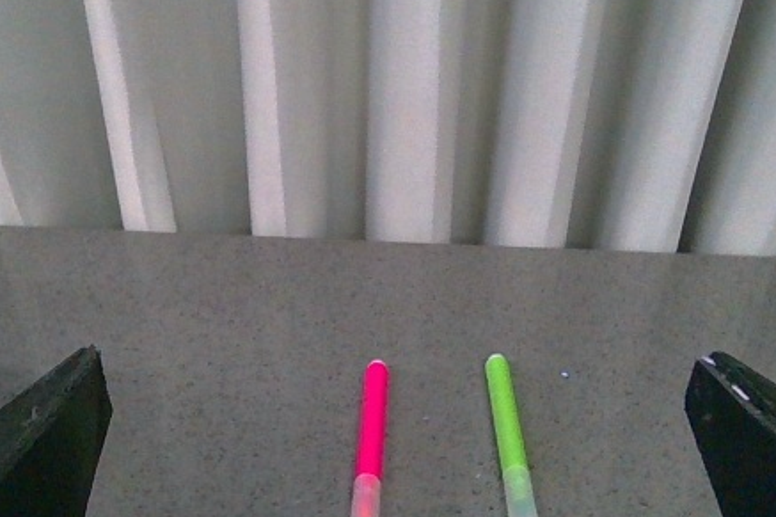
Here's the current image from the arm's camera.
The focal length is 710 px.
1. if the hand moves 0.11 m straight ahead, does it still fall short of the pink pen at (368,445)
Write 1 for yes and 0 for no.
1
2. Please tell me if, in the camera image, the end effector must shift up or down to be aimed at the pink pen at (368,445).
Down.
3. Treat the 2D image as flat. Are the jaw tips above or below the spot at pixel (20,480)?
Above.
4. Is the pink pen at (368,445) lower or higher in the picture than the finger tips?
Lower.
